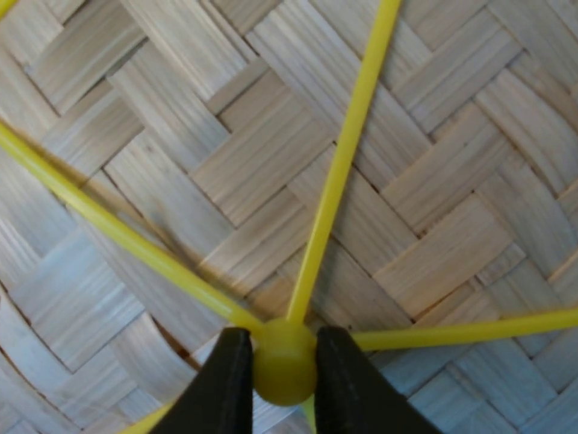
How far does the surface at (132, 44) lie from the point of view of this shot?
a. 11.9 cm
b. 17.2 cm
Answer: a.
What's the depth to the surface at (4, 32)?
a. 12.3 cm
b. 18.2 cm
Answer: a.
How far away does the surface at (313, 358) sit from the point where this was shot?
a. 4.0 cm
b. 7.9 cm
c. 11.1 cm
d. 5.6 cm
Answer: c.
For this image, determine the depth of the surface at (503, 344).
a. 58.3 cm
b. 12.7 cm
c. 27.3 cm
Answer: b.
Less than 6 cm between the lens and the surface at (115, 143)?
a. Yes
b. No
Answer: b.
Give the depth of the surface at (385, 37) relative to the camera.
a. 11.7 cm
b. 3.5 cm
c. 6.4 cm
d. 1.9 cm
Answer: a.
Estimate how far from the lens the surface at (518, 209) is.
a. 12.1 cm
b. 19.9 cm
Answer: a.
